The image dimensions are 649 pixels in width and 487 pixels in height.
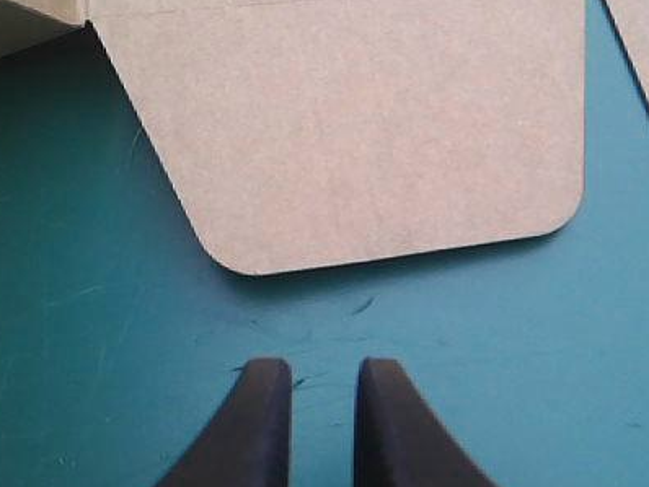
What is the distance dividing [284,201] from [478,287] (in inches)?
2.70

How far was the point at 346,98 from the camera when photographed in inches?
10.93

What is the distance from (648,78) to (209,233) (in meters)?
0.16

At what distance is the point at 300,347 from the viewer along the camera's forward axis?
25.3 cm

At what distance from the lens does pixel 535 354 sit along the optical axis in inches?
9.86

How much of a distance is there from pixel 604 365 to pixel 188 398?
0.13m

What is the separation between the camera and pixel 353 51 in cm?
28.4

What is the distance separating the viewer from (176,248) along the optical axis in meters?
0.26

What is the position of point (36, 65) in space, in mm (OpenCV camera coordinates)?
(-103, -64, 285)

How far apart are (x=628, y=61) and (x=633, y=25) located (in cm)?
1.3

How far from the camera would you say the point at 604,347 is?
9.86 inches

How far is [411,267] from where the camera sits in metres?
0.26

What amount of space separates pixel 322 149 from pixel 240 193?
0.03 metres

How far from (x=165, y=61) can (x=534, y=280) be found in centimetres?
14.7

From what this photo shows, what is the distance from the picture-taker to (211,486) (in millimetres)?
84

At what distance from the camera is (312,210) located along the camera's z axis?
0.27 m

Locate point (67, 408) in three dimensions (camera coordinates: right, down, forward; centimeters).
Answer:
(-7.9, 5.0, 25.0)

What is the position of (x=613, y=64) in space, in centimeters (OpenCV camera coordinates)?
(10.1, -6.3, 28.1)
